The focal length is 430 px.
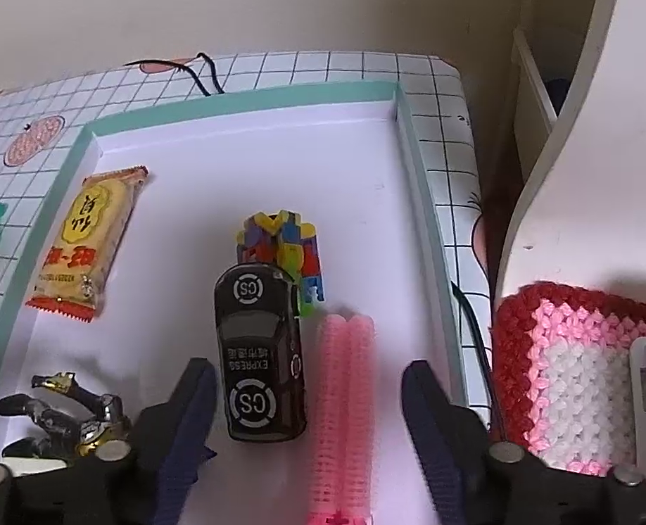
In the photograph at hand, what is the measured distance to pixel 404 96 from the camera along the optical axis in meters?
0.250

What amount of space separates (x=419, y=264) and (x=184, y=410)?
154mm

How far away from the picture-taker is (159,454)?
76mm

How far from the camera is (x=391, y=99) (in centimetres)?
27.2

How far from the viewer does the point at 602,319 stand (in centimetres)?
19.4

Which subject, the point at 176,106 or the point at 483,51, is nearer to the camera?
the point at 176,106

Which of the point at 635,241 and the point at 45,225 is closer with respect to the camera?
the point at 635,241

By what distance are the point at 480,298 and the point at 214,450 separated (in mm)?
146

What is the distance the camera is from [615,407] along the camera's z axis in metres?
0.176

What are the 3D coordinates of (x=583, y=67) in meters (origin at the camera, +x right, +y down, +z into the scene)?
(0.088, -0.065, 0.116)

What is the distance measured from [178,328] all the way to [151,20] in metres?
0.390

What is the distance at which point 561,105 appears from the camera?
0.349 m

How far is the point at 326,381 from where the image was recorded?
16.3cm

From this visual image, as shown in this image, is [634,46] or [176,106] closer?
[634,46]

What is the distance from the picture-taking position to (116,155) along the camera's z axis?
0.291m

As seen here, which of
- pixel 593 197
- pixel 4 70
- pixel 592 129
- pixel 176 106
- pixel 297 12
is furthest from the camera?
pixel 4 70

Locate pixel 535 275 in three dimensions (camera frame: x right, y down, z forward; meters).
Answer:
(0.109, 0.007, 0.204)

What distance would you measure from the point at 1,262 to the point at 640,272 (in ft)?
1.341

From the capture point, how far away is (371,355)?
170mm

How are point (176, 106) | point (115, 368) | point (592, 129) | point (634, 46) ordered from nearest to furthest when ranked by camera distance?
1. point (634, 46)
2. point (592, 129)
3. point (115, 368)
4. point (176, 106)

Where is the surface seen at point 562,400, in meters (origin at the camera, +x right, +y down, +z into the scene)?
(0.118, 0.068, 0.182)

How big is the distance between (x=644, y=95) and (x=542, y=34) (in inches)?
11.97

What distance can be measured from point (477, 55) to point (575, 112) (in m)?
0.333
